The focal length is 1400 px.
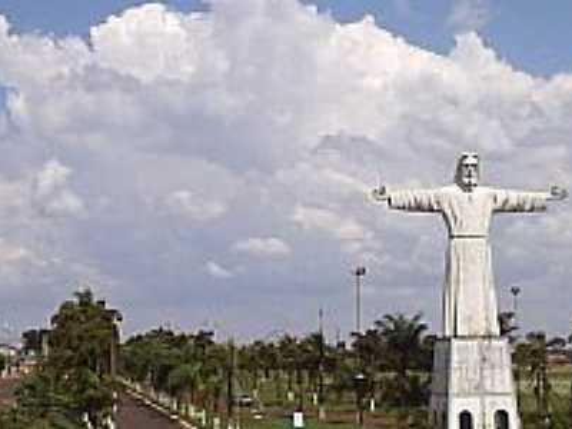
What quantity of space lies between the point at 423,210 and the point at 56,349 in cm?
1681

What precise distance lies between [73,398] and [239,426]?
2275 cm

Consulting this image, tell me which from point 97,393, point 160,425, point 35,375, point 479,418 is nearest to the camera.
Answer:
point 479,418

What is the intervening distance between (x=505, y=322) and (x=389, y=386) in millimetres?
7719

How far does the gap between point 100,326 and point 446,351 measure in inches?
657

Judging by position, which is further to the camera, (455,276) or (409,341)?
(409,341)

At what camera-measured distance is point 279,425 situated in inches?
3027

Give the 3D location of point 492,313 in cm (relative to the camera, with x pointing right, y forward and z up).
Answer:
(671, 4542, -323)

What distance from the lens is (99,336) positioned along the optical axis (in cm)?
5530

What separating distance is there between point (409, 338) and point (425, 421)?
16551mm

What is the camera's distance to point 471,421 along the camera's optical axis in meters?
44.7

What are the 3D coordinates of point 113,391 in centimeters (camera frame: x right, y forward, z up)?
(-725, 5883, -743)

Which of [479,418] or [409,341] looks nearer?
[479,418]

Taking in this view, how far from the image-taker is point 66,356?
53.2 m

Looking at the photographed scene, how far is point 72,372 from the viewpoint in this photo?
5327 centimetres

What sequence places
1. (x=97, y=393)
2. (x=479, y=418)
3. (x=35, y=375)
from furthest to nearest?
1. (x=35, y=375)
2. (x=97, y=393)
3. (x=479, y=418)

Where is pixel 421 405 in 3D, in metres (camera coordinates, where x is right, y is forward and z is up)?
(7.31, 75.67, -10.33)

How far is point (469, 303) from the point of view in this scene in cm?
4530

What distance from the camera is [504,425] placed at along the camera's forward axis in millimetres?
45173

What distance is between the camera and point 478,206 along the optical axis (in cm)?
4577

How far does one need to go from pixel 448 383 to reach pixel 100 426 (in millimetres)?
17121

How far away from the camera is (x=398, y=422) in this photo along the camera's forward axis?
244 feet

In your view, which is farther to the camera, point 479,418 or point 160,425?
point 160,425
